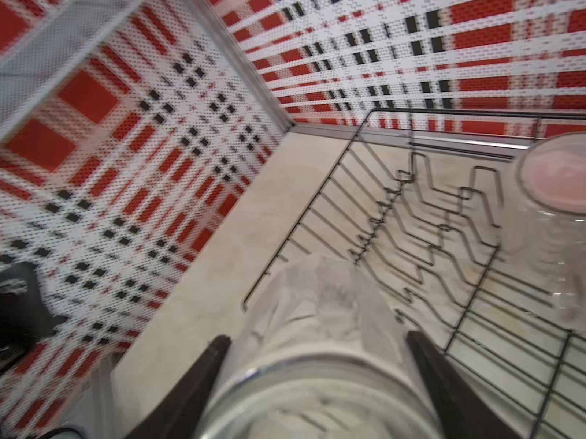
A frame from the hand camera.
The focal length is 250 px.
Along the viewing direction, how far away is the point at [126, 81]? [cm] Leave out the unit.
53.5
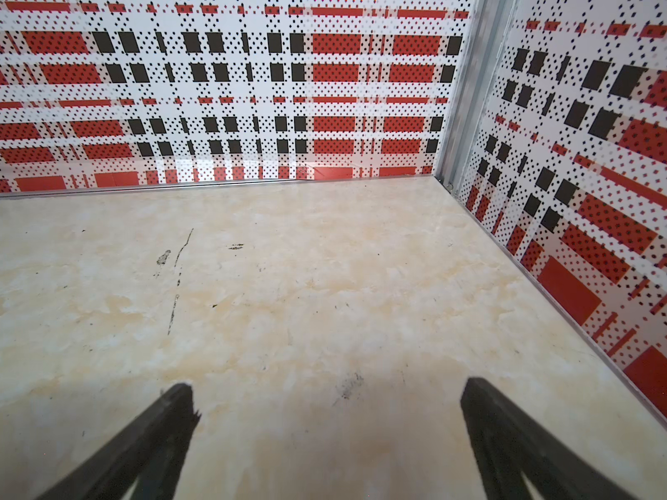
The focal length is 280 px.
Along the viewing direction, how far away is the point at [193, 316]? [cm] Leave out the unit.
24.4
